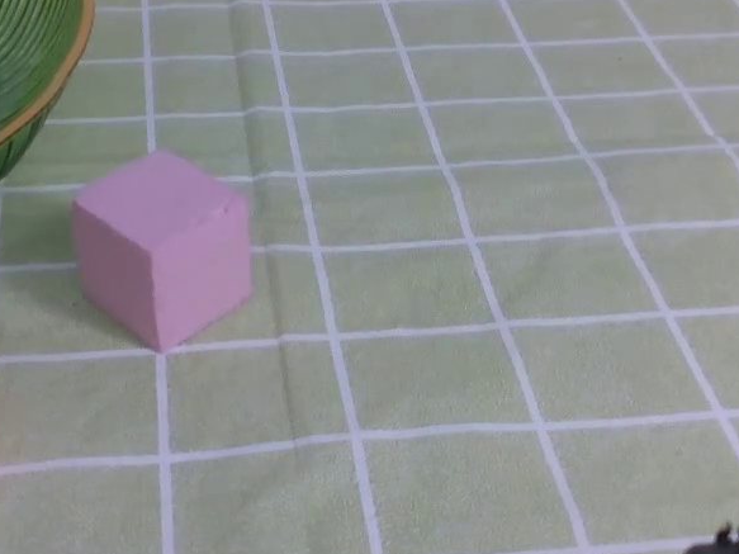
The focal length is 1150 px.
For my depth test, please say which of the surface at <72, 12> and the surface at <208, 9> is the farther object. Use a full sentence. Answer: In this photo, of the surface at <72, 12> and the surface at <208, 9>, the more distant one is the surface at <208, 9>.
Measured from the camera, is the surface at <531, 188> farther than the surface at <212, 227>? Answer: Yes
Depth ordering question: the surface at <76, 285> in front of the surface at <453, 503> relative to the camera? Answer: No
the depth at the surface at <586, 0>? Use a full sentence. Answer: The depth of the surface at <586, 0> is 48.5 cm.
What is the direct line distance between the surface at <212, 227> and the surface at <453, 503>? Use a full sentence. Answer: The 3D distance between the surface at <212, 227> and the surface at <453, 503> comes to 9.6 cm.
How far apart are the surface at <531, 188> and the surface at <72, 12> in real space, point to point? Use a full sentence. Answer: In the real scene, the surface at <531, 188> and the surface at <72, 12> are separated by 16.2 cm, point to point.
